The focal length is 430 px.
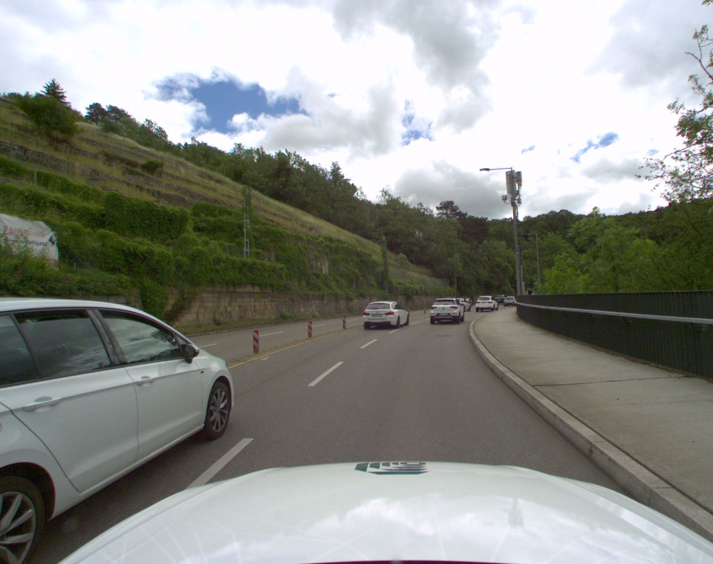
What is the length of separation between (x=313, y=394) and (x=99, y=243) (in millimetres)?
14865

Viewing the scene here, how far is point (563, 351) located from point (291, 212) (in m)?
48.9

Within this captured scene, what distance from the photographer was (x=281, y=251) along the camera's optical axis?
115 ft

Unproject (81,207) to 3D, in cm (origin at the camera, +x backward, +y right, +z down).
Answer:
(-2160, -1300, -347)

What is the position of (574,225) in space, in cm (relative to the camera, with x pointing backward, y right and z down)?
(-1439, 747, -190)

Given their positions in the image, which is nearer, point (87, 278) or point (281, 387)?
point (281, 387)

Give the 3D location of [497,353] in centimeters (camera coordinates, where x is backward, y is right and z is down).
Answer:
(-1024, 343, 173)

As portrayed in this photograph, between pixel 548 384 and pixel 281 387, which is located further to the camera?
pixel 281 387

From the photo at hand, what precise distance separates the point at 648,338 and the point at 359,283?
3906 centimetres

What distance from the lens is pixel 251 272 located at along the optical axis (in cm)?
2797

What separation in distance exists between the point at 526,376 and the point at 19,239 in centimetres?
1571

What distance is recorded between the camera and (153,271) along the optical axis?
22.2 m

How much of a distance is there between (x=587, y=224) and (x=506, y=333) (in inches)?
184

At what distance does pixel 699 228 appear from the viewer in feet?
35.0

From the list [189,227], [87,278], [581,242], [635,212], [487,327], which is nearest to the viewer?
[635,212]

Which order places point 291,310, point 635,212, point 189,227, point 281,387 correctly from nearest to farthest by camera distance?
point 281,387 → point 635,212 → point 189,227 → point 291,310

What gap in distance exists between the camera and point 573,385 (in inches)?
245

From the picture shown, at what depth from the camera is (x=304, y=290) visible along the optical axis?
1413 inches

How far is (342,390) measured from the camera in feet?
23.8

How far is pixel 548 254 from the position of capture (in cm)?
6317

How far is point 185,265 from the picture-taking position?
22531 mm

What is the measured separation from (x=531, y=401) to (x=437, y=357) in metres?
5.20

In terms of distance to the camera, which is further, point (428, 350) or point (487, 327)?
point (487, 327)
